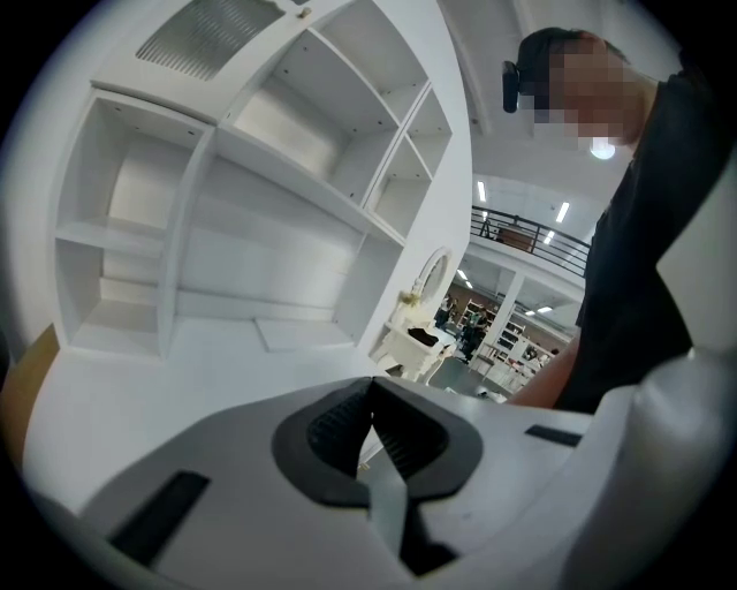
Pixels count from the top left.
Query: Next, the distance between the spot at column 359, row 305 and the shelved hutch located at column 266, row 160. Use a full sentence.
Result: As the crow flies, the spot at column 359, row 305 to the shelved hutch located at column 266, row 160 is 636 mm.
Query: Which has more distance from the camera: the spot at column 443, row 156 or the shelved hutch located at column 266, row 160? Use a full sentence.
Result: From the camera's viewpoint, the farther of the shelved hutch located at column 266, row 160 and the spot at column 443, row 156 is the spot at column 443, row 156.
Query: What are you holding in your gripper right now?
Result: I don't appear to be holding anything.
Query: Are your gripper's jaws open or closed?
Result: They look almost closed, with their tips together.
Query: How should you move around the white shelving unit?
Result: Move slowly and avoid bumping its panels.
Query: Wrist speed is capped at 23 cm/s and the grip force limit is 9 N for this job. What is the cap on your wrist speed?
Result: My wrist speed is capped at 23 cm/s.
